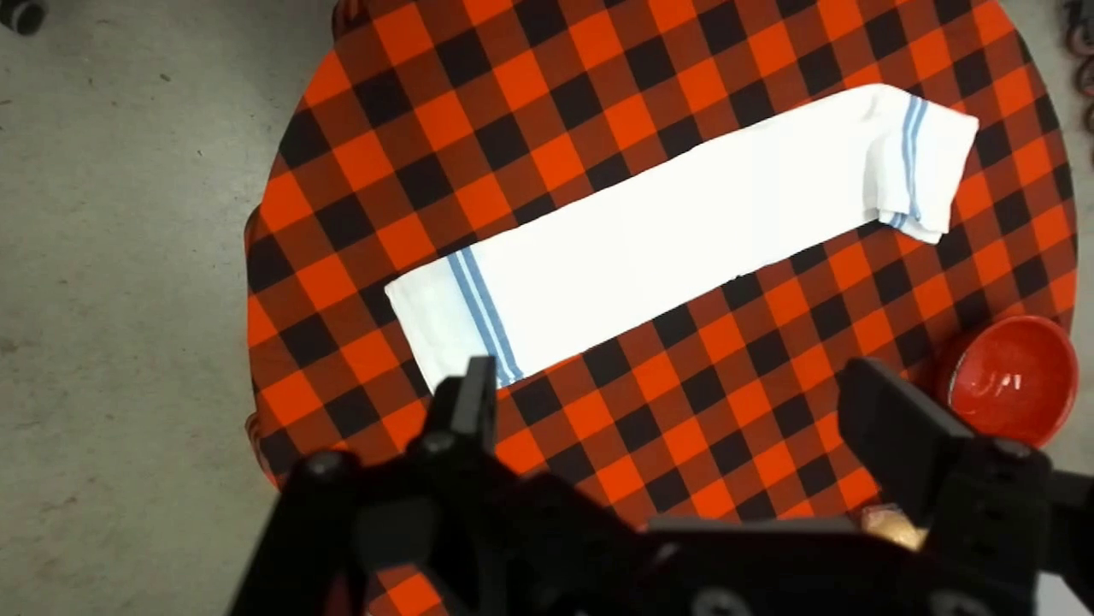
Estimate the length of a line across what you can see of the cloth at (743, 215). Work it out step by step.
Actual span ≈ 62.3 cm
Opposite edges: (403, 329), (974, 139)
Apparent span = √((974 − 403)² + (329 − 139)²) = 602 px
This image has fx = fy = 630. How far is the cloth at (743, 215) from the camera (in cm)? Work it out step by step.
Distance from the camera = focal length × actual span ÷ apparent span = 630 × 62.3 ÷ 602 = 65.2 cm
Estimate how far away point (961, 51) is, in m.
0.647
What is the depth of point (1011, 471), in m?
0.110
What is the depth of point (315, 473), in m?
0.105
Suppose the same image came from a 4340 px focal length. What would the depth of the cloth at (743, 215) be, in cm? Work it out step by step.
Distance from the camera = focal length × actual span ÷ apparent span = 4340 × 62.3 ÷ 602 = 449.1 cm
